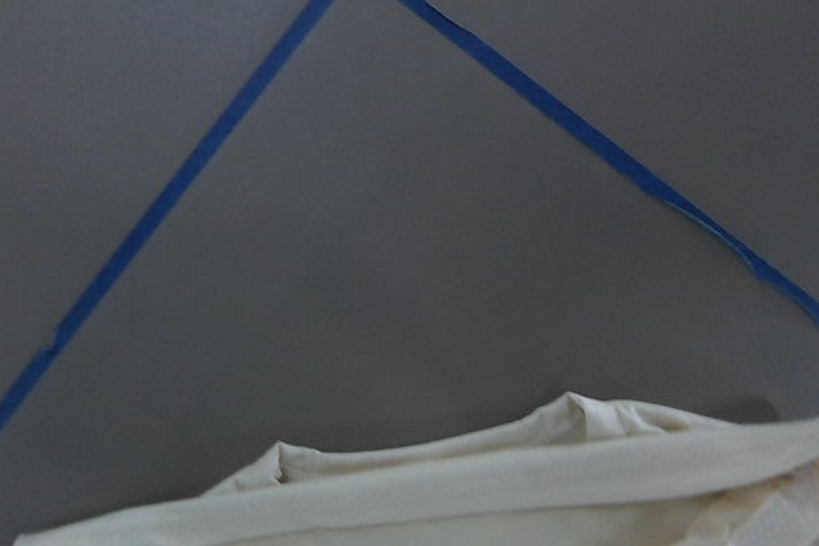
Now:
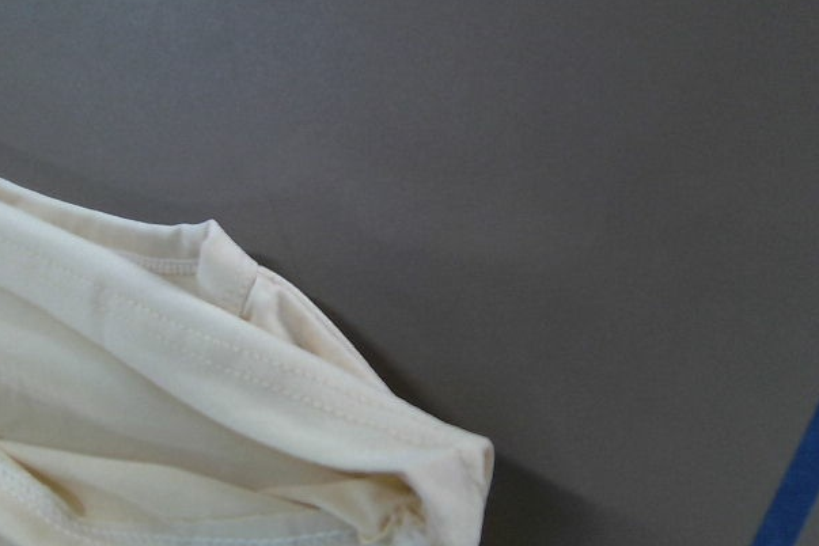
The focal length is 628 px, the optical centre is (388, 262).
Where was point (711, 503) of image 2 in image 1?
out of view
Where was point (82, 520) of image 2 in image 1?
out of view
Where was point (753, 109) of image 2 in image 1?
out of view
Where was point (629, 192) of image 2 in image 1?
out of view
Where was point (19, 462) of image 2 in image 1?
out of view
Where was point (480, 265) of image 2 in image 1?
out of view
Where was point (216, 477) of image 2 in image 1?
out of view
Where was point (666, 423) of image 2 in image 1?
out of view
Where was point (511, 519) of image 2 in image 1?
out of view
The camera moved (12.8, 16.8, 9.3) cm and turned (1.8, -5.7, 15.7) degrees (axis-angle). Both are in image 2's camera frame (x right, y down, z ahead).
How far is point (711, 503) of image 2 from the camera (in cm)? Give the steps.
In image 1: out of view, so can't triangulate
Depth by eye ≈ 18.6 cm
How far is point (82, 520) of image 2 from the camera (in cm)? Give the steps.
In image 1: out of view, so can't triangulate
Depth by eye ≈ 20.6 cm
